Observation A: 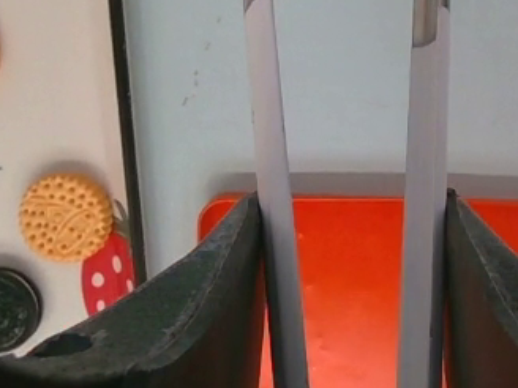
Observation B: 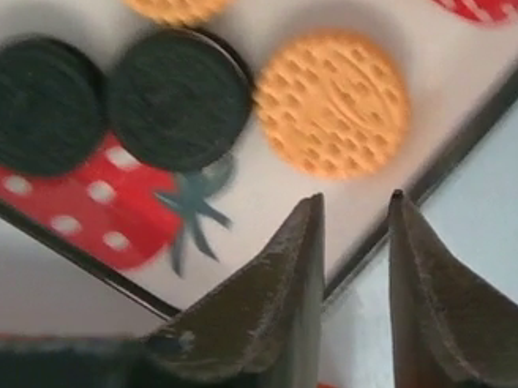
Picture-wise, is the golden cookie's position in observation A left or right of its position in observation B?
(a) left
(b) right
(a) left
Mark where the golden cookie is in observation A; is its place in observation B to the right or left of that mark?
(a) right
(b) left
(a) right
